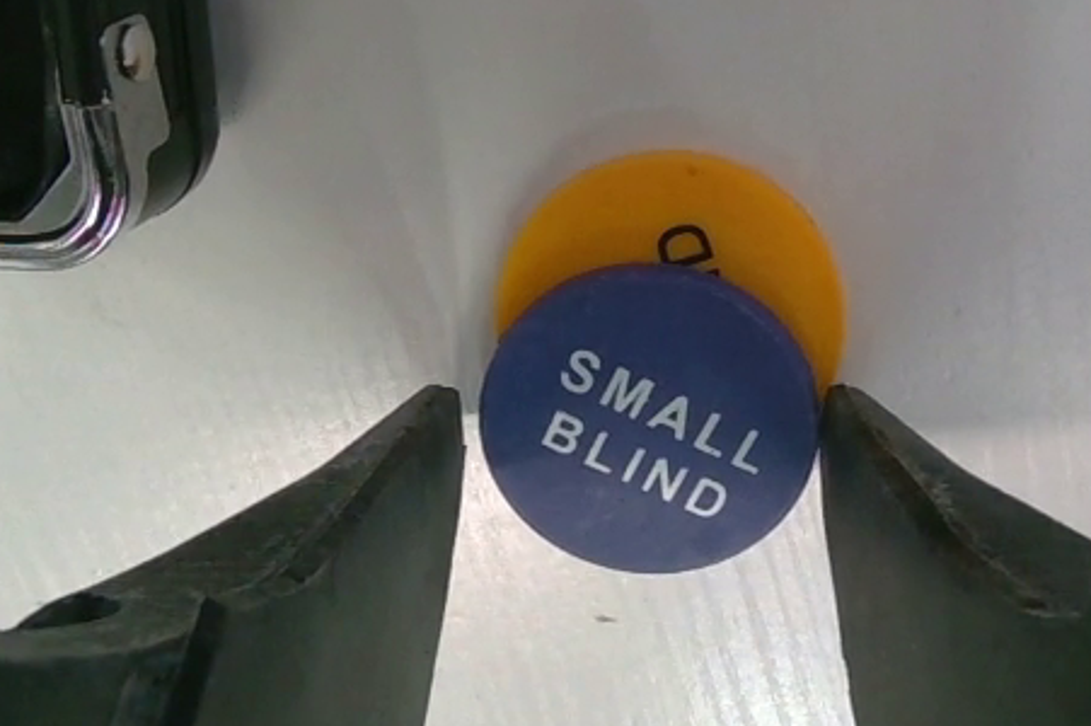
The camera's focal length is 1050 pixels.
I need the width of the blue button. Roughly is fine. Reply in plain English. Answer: It's about 4 centimetres across.
